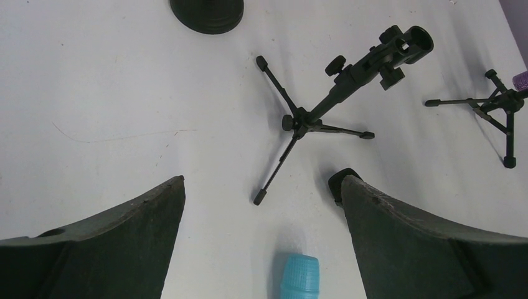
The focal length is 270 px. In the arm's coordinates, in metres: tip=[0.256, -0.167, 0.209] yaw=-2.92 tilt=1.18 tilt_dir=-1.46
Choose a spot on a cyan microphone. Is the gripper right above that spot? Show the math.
Cyan microphone: at (299, 278)
Spot straight below the gripper: (223, 211)
Error right in the image: about 0.084 m
Error up in the image: about -0.075 m
Image right, in the arm's axes = (cos(yaw), sin(yaw)) = (cos(-2.92), sin(-2.92)) = (-0.976, -0.220)
Image up, in the arm's axes = (-sin(yaw), cos(yaw)) = (0.220, -0.976)
Move = error right * image right + error up * image up = 0.084 * (-0.976, -0.220) + (-0.075) * (0.220, -0.976) = (-0.098, 0.055) m
Goal = tip + move = (0.256, -0.167) + (-0.098, 0.055) = (0.158, -0.112) m
Distance to move = sqrt((-0.098)^2 + 0.055^2) = 0.112 m
Lined up (within 0.02 m)? 0.112 >= 0.02, so no
